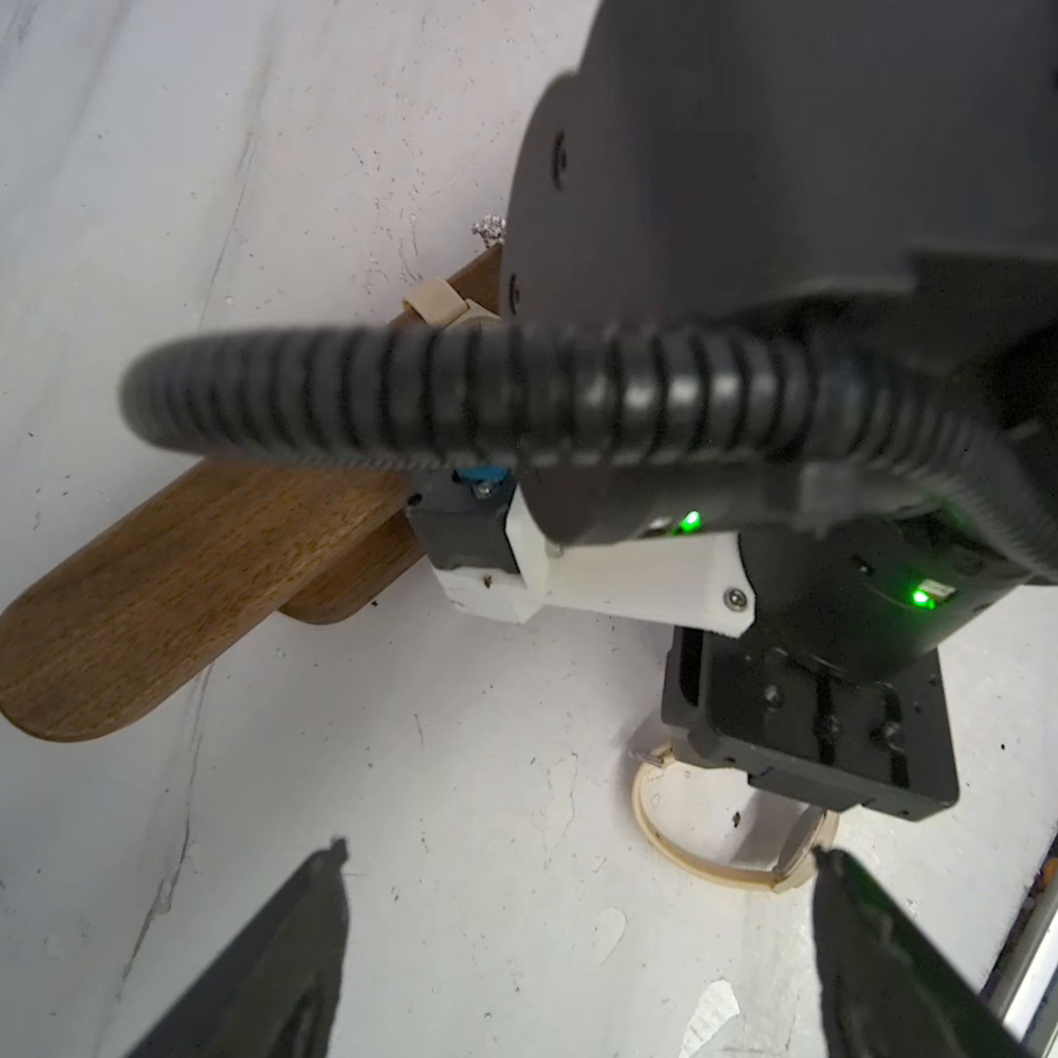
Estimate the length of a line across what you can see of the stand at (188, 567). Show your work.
Actual size ≈ 5.0 cm
Endpoints: (154, 497), (227, 646)
Apparent size = √((227 − 154)² + (646 − 497)²) = 166 px
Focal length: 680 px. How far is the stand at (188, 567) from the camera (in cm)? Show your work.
Distance = focal length × actual size / apparent size = 680 × 5.0 / 166 = 20.5 cm
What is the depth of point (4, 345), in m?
0.325
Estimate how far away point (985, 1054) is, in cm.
6.2
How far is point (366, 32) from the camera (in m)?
0.387
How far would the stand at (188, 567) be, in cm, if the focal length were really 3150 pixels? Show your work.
Distance = focal length × actual size / apparent size = 3150 × 5.0 / 166 = 94.9 cm
